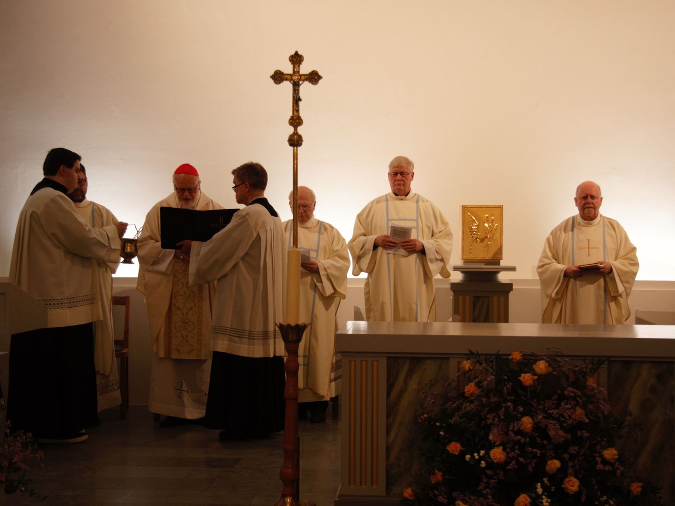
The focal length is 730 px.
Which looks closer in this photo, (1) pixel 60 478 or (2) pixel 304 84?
(1) pixel 60 478

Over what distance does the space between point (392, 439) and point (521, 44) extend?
5.86m

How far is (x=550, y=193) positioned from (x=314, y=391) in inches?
138

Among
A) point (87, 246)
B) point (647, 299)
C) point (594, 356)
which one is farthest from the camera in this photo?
point (647, 299)

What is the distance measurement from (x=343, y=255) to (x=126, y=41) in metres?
3.52

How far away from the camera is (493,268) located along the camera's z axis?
684 cm

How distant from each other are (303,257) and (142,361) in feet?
7.45

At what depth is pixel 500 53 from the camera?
7971mm

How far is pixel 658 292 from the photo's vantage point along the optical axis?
24.9 feet

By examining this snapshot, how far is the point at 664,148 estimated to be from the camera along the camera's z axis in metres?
7.93

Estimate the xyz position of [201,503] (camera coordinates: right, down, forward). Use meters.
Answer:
(-0.75, 1.37, 3.96)

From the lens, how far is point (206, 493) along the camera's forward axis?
4.14 meters

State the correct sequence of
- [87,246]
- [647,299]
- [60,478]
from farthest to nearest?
[647,299]
[87,246]
[60,478]

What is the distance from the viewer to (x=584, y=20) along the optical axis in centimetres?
794

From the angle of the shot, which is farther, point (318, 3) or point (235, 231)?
point (318, 3)

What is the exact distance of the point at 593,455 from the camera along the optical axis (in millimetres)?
2764

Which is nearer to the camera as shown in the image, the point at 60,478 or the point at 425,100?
the point at 60,478

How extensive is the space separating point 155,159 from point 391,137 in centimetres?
260

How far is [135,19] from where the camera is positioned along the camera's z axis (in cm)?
794

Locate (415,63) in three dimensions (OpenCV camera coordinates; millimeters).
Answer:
(857, -2087, 8015)

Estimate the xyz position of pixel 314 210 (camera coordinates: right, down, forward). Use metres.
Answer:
(-0.23, -0.43, 7.31)

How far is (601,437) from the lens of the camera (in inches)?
111

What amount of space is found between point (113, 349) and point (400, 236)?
2.75m
